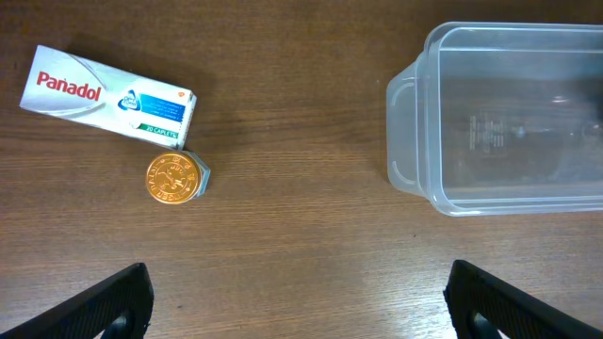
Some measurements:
- Quick check: the white Panadol box seen at (107, 92) wider than 100 millimeters?
[A] Yes
[B] No
- B
- Report the point-to-point distance between the white Panadol box seen at (107, 92) and the small gold-lidded jar seen at (176, 177).
[A] 92 millimeters
[B] 192 millimeters
[C] 44 millimeters
- A
- Compute the depth of the white Panadol box seen at (107, 92) in camera coordinates.
[A] 94 millimeters
[B] 386 millimeters
[C] 241 millimeters
[D] 150 millimeters
- C
